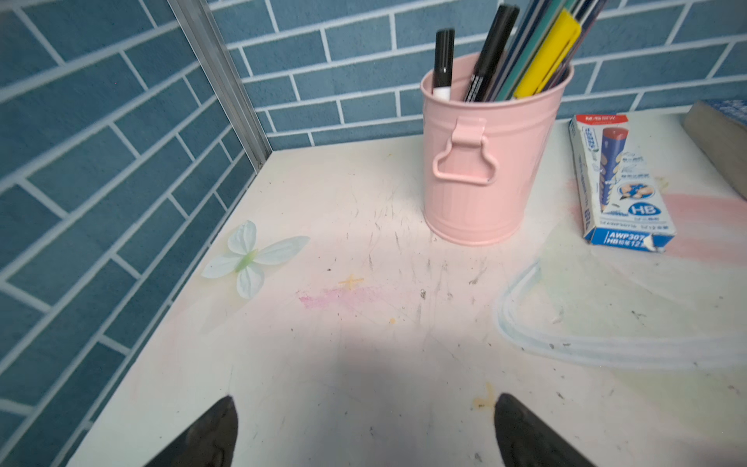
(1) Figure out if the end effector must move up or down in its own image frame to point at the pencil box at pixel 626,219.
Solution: up
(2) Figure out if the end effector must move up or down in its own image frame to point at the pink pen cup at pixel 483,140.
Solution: up
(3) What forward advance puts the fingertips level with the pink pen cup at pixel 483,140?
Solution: 120 millimetres
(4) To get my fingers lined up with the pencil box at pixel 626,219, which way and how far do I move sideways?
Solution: right 211 millimetres
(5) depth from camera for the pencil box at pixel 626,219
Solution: 211 millimetres
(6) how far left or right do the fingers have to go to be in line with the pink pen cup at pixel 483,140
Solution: right 77 millimetres
